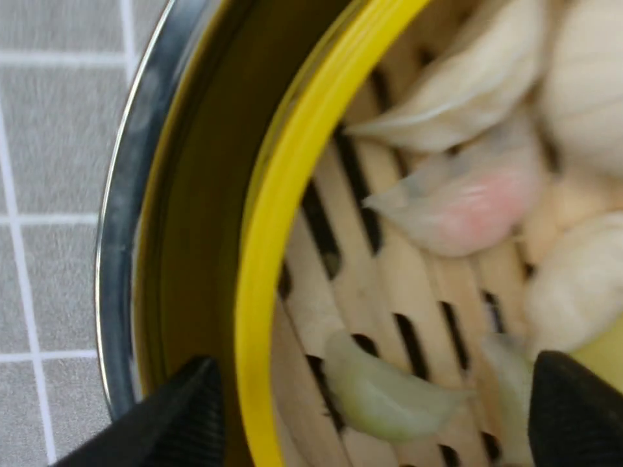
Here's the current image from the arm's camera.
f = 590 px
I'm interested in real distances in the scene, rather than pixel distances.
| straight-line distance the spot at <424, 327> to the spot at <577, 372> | 2.6 inches. |
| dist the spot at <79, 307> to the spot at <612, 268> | 6.2 inches. |
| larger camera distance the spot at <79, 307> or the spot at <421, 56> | The spot at <79, 307>. |
